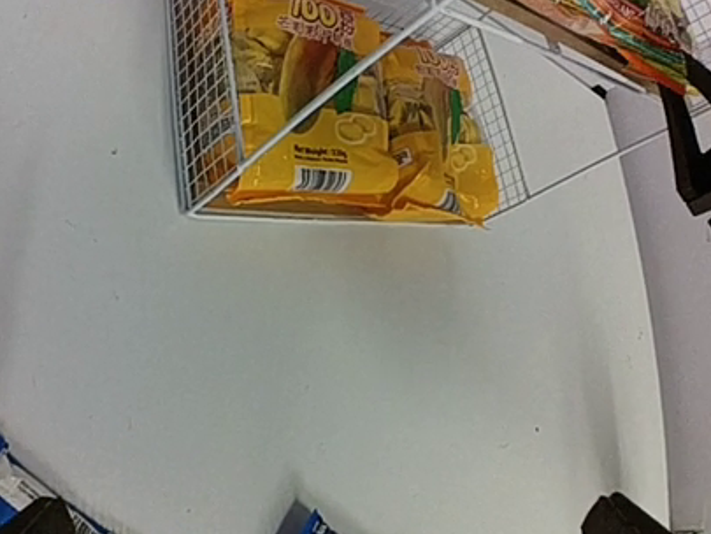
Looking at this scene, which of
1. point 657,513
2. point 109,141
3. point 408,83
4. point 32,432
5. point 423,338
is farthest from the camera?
point 657,513

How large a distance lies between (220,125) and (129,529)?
10.05 inches

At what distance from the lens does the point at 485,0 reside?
0.758ft

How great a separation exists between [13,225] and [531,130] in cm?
61.6

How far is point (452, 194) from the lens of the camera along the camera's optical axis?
1.582 ft

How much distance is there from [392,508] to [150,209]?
283mm

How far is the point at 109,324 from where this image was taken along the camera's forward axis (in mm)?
342

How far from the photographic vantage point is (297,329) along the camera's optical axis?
0.428 meters

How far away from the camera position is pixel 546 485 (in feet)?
1.836

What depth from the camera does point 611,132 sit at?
0.917m

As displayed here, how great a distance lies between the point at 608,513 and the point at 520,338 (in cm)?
51.8

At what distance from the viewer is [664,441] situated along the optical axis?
0.753 meters

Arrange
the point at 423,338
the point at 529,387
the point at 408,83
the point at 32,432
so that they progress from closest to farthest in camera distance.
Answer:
1. the point at 32,432
2. the point at 408,83
3. the point at 423,338
4. the point at 529,387

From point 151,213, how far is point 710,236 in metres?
0.786

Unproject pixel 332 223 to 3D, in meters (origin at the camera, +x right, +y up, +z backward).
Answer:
(-0.018, 0.034, -0.477)

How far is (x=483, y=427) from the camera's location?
52.2 centimetres

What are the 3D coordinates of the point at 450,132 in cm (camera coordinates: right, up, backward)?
(8.1, 11.3, -49.4)

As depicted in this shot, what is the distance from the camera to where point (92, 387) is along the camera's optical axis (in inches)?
12.77

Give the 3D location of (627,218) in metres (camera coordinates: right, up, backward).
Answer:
(0.421, 0.070, -0.859)

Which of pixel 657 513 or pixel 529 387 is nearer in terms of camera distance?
pixel 529 387

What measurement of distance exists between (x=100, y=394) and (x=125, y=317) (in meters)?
0.051

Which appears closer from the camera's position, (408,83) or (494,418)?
(408,83)
